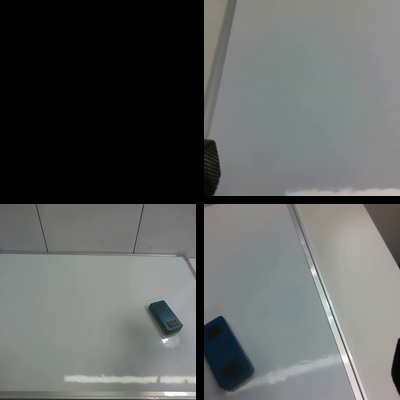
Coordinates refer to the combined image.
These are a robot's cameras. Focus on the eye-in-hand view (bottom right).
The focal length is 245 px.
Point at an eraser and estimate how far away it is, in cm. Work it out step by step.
Pixel: (224, 352)
Edges: (205, 324), (241, 385)
Size in pixels = √((241 − 205)² + (385 − 324)²) = 71 px
Actual size ≈ 11.7 cm
Distance = focal length × actual size / size in pixels = 245 × 11.7 / 71 = 40.4 cm
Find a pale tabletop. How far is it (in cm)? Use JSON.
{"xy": [367, 277], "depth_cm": 45.5}
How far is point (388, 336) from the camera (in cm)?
40.2
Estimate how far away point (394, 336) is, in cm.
40.0
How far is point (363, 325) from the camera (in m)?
0.414
